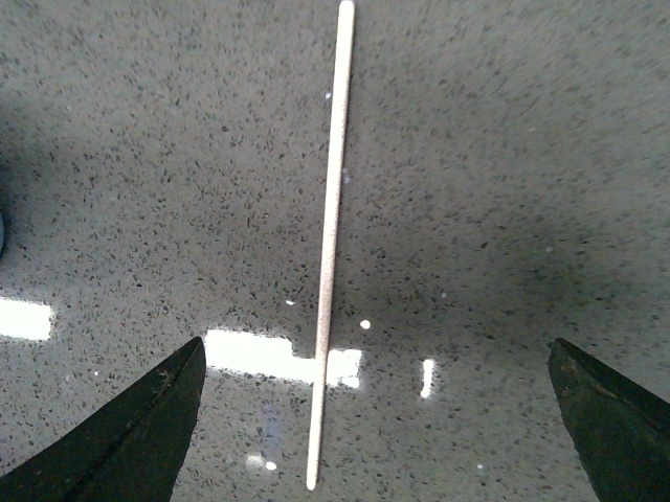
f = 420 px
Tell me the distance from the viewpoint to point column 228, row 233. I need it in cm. It's roughly 20.1 centimetres from the lens.
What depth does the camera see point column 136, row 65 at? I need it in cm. I'd say 20.6 centimetres.
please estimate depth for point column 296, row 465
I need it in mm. The depth is 199 millimetres.
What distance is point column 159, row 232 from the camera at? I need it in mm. It's roughly 205 millimetres from the lens.
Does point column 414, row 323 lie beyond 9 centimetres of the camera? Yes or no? yes
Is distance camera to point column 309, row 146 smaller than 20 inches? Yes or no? yes
